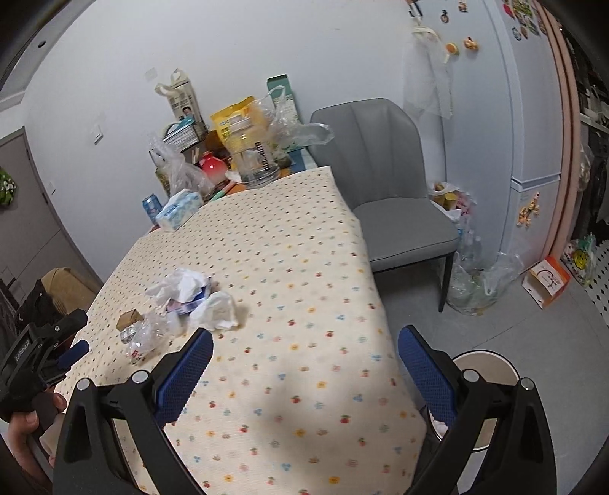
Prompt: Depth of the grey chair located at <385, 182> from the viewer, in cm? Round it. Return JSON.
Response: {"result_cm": 97}

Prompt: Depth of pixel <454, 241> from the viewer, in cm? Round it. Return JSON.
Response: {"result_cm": 69}

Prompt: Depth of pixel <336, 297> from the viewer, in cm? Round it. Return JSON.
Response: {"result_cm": 26}

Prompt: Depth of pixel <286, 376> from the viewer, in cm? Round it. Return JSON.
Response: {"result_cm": 20}

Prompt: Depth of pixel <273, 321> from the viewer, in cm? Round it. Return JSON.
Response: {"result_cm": 26}

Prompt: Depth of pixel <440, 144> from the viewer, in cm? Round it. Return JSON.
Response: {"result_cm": 100}

